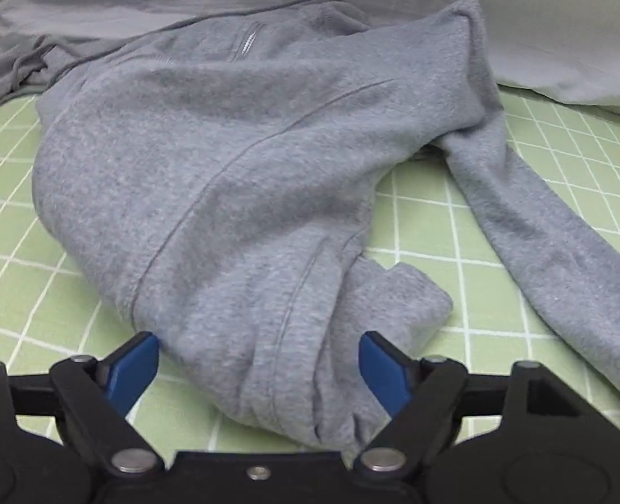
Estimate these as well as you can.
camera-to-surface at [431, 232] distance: 25.4 centimetres
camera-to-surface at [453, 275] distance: 23.4 centimetres
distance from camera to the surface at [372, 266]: 20.7 centimetres
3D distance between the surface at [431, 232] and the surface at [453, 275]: 3.3 centimetres
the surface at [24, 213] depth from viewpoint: 24.1 centimetres
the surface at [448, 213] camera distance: 26.6 centimetres
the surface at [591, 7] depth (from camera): 30.6 centimetres
